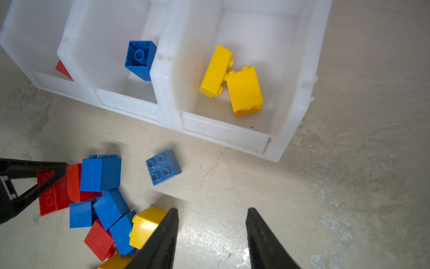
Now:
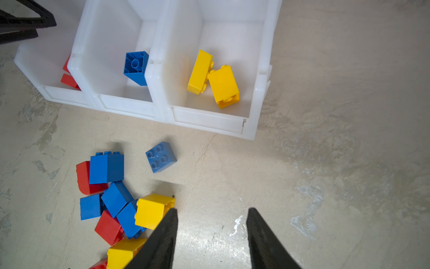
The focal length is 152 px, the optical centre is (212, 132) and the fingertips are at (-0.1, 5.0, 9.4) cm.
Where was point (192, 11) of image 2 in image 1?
out of view
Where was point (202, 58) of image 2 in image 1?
[220, 55]
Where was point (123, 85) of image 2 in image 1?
[124, 78]
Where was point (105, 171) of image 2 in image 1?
[98, 178]
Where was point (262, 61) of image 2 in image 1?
[305, 71]
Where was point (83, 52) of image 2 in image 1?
[76, 36]
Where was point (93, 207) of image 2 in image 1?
[83, 216]
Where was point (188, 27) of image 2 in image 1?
[206, 15]
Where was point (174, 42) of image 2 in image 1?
[189, 34]
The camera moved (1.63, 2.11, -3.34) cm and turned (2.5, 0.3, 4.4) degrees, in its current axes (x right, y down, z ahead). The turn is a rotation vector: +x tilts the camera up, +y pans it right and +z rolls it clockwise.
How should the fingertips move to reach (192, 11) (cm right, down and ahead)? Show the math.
Match in image 1: out of view, so can't triangulate
Depth ~ 21.0 cm
Right of the camera ~ -2.8 cm
Down from the camera ~ -15.8 cm
Offset = (right, down, depth) - fingertips = (-2.8, -15.8, 21.0) - (-0.1, 5.0, 9.4) = (-2.7, -20.8, 11.6) cm
Between the fingers? no
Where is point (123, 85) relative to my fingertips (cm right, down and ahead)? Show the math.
Match in image 1: (124, 78)
Lens distortion: small
Without the rotation = (124, 78) rotated by (-2.5, -0.3, -4.4) degrees = (121, 92)
Disparity in y = 92 - 85 = 7 px, too small to triangulate
Depth ~ 26.5 cm
Right of the camera ~ -15.7 cm
Down from the camera ~ -7.7 cm
Offset = (right, down, depth) - fingertips = (-15.7, -7.7, 26.5) - (-0.1, 5.0, 9.4) = (-15.6, -12.7, 17.1) cm
Between the fingers? no
